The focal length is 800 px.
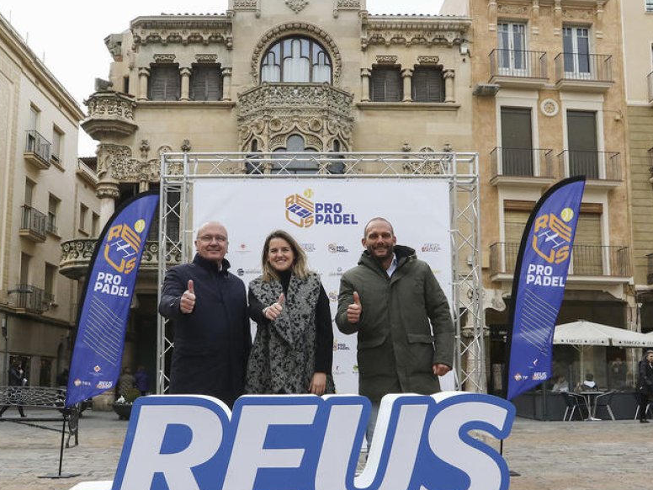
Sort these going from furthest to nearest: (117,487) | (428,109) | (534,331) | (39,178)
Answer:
(39,178) > (428,109) > (534,331) > (117,487)

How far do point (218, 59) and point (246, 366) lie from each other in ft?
69.3

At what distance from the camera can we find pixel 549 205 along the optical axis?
10611 millimetres

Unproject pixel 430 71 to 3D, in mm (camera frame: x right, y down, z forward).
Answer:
(3401, -5703, 26327)

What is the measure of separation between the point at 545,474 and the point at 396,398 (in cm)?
579

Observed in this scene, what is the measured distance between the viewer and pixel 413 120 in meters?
25.7

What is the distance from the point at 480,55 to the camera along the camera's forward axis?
26.4 metres

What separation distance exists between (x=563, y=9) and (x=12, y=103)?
777 inches

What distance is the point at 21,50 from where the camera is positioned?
29.0 meters

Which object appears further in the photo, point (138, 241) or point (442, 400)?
point (138, 241)

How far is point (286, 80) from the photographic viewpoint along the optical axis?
2510 centimetres

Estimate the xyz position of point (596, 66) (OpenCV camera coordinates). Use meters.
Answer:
(9.08, -6.00, 27.30)

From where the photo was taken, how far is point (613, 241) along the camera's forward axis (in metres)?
26.5

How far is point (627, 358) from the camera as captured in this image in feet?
86.6

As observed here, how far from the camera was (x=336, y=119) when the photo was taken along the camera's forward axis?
79.6 feet

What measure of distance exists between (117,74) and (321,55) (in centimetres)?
683

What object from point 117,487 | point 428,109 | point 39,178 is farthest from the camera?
point 39,178

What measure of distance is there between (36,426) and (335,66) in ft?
54.8

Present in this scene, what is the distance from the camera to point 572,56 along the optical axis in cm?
2727

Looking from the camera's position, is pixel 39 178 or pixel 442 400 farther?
pixel 39 178

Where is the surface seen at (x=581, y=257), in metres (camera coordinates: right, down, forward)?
(8.19, 0.39, 26.12)

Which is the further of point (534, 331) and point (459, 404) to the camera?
point (534, 331)

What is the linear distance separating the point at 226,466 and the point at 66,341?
1261 inches
